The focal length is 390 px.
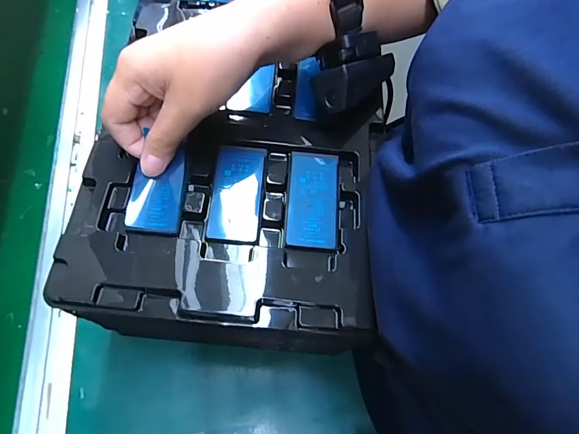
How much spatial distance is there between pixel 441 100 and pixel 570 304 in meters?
0.101

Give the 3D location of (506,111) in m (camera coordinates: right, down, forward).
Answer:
(0.092, -0.045, 0.167)

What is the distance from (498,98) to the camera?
0.553 ft

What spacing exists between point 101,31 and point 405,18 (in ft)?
1.532

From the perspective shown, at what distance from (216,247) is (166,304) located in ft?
0.161

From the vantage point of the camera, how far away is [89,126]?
48.3 centimetres

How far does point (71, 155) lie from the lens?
0.459 meters

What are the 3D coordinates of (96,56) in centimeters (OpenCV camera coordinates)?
(-27.3, -22.6, 53.7)

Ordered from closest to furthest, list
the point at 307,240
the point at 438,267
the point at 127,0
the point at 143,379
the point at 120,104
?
the point at 438,267
the point at 120,104
the point at 307,240
the point at 143,379
the point at 127,0

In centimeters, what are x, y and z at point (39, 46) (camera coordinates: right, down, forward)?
(-34.2, -23.3, 51.7)

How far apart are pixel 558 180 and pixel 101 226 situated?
25.2 centimetres

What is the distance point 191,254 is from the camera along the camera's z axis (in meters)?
0.255

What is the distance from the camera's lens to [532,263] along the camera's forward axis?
14.9 centimetres

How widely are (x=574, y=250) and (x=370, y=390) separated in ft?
0.848

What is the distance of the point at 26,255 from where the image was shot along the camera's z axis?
406 millimetres

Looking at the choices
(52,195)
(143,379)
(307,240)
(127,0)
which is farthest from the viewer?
(127,0)

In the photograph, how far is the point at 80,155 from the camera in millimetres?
459

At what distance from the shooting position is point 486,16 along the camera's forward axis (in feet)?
0.573

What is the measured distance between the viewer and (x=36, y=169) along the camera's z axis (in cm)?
44.5

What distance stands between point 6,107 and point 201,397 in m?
0.423

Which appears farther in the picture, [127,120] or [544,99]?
[127,120]

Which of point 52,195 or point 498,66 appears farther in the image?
point 52,195

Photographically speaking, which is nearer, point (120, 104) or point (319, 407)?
point (120, 104)
